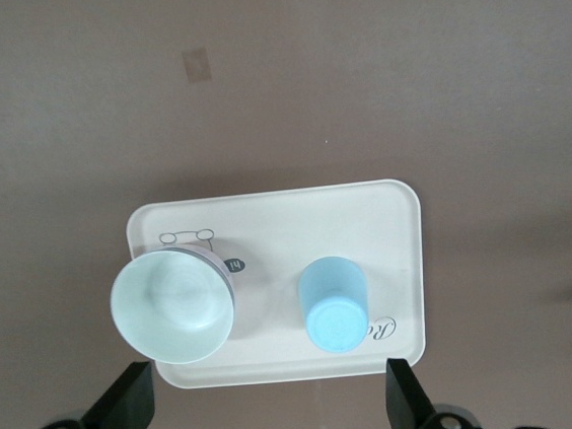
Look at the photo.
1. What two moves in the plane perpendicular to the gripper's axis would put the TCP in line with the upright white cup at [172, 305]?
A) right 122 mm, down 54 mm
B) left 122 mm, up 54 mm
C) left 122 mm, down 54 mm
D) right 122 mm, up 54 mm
C) left 122 mm, down 54 mm
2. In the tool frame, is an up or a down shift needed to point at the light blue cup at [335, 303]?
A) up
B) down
B) down
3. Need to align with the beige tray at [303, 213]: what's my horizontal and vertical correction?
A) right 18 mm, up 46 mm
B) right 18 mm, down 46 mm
A) right 18 mm, up 46 mm
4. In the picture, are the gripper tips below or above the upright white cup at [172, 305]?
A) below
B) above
A) below
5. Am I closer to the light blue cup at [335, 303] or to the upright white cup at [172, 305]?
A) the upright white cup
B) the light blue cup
B) the light blue cup
